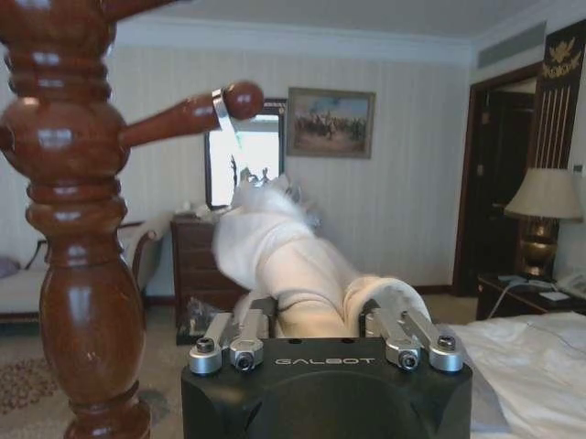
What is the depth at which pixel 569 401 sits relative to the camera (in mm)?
1123

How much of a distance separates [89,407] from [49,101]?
24.7 centimetres

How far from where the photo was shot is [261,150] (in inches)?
122.52

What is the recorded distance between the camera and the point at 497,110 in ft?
10.60

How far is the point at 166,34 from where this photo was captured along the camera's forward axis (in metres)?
2.85

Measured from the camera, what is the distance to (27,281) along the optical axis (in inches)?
105.52

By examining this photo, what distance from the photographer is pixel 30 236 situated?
2.92 m

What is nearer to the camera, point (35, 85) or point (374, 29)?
point (35, 85)

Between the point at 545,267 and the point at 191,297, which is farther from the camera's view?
the point at 191,297

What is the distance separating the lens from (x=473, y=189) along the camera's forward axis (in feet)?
11.05

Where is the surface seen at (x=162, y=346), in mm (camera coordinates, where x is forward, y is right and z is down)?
(2551, -938, 857)

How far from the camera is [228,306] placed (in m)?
2.86

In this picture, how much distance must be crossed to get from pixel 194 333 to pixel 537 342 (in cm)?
204.5

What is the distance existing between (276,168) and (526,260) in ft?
6.55

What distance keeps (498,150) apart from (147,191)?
3129mm

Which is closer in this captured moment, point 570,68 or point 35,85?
point 35,85

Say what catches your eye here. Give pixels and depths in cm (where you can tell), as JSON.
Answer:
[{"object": "cream fabric", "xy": [293, 265]}, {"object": "turned wooden post", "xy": [74, 228], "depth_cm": 27.1}]

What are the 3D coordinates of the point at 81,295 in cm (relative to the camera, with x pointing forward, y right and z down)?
(28.2, -16.8, 5.5)
